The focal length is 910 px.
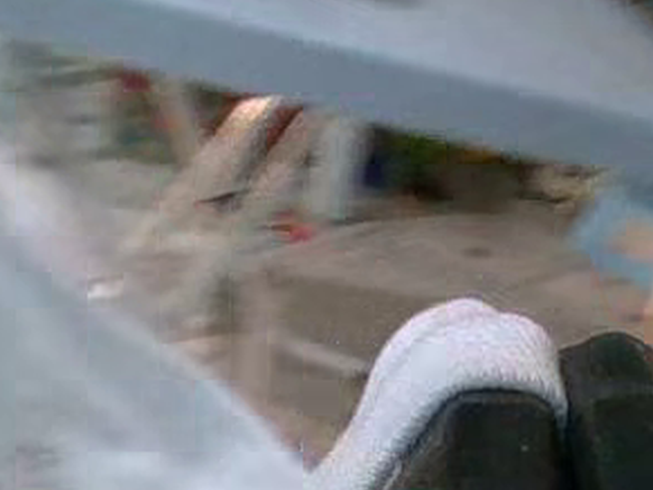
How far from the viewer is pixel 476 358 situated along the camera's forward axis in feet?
0.27

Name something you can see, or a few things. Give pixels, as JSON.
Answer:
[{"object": "cloth", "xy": [452, 351]}]

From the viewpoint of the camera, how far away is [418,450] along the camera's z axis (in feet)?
0.24

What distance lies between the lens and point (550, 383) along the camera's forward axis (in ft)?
0.26

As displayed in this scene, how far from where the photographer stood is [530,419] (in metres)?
0.07

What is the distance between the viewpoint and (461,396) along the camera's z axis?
77 mm
